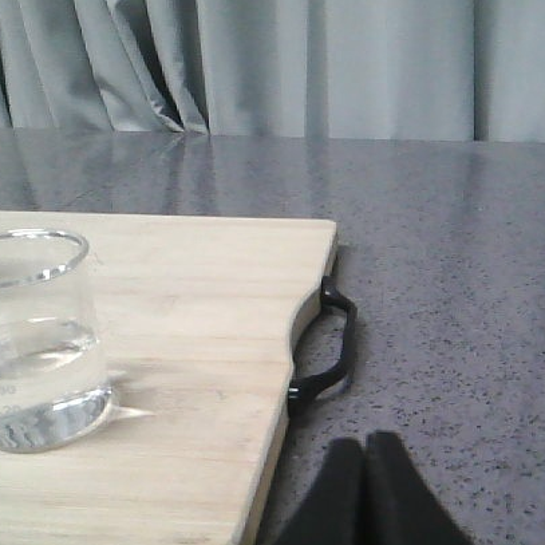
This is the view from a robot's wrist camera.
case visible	No.
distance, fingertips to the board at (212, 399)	138 millimetres.
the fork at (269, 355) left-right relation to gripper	Not found.
